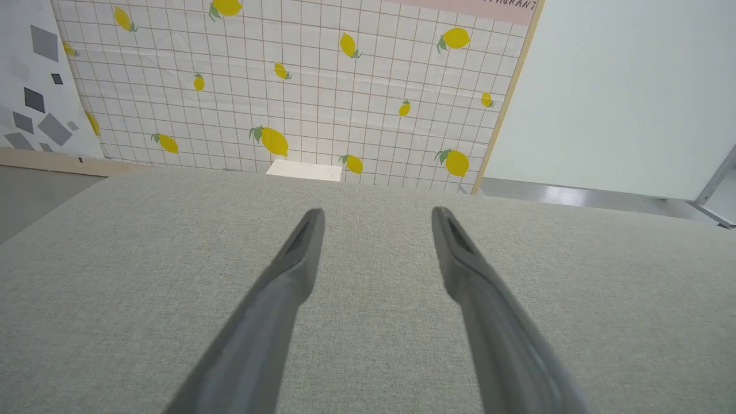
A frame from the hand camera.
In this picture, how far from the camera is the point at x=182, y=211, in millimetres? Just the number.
314
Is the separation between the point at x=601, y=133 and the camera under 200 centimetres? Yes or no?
yes
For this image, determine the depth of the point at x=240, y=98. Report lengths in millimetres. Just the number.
825
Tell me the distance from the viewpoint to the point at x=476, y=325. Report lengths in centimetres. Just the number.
7.5
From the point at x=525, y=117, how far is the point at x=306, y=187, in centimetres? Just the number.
96.8
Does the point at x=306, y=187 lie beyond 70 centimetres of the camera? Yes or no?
no
